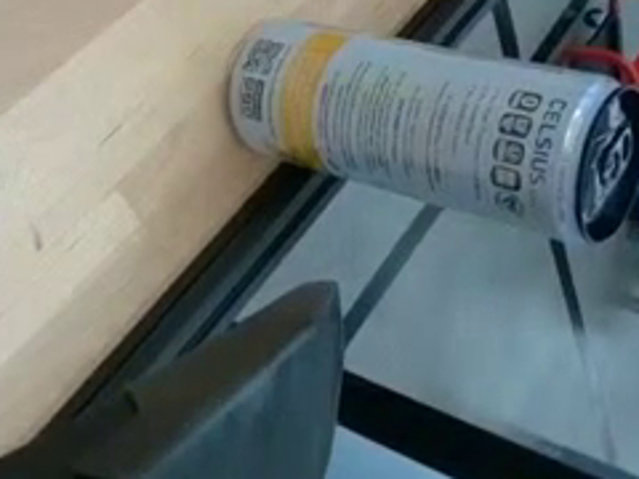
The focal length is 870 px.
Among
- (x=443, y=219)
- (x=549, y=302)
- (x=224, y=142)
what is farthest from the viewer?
(x=549, y=302)

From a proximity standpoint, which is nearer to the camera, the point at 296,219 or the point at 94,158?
the point at 94,158

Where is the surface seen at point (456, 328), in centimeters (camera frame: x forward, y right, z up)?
(225.0, 36.0, -23.1)

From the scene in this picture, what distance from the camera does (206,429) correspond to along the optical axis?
7.3 cm

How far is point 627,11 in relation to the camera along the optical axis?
2.390m

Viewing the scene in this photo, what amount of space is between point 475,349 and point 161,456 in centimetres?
235.4

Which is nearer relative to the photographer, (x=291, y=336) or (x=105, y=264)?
(x=291, y=336)

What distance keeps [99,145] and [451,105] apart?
0.122 m

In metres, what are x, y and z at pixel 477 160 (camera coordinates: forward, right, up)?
(0.281, 0.052, 0.026)

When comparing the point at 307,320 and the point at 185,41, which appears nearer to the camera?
the point at 307,320

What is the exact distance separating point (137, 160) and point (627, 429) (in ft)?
11.790

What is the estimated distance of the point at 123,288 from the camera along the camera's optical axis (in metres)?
0.340

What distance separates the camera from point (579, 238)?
278 millimetres

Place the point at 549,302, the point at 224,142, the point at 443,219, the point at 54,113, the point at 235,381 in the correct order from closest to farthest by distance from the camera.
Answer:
the point at 235,381 → the point at 54,113 → the point at 224,142 → the point at 443,219 → the point at 549,302

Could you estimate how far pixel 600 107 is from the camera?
0.263 metres

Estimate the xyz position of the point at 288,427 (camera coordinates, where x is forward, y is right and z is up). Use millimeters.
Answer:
(89, -3, -18)

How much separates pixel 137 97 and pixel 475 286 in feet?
6.611

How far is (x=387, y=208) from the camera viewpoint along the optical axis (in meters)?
1.885

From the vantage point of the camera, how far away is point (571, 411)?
10.017ft

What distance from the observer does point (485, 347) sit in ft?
7.892

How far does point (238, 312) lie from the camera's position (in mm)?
366

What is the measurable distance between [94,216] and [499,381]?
2.321 metres

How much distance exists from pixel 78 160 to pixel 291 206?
0.306 feet
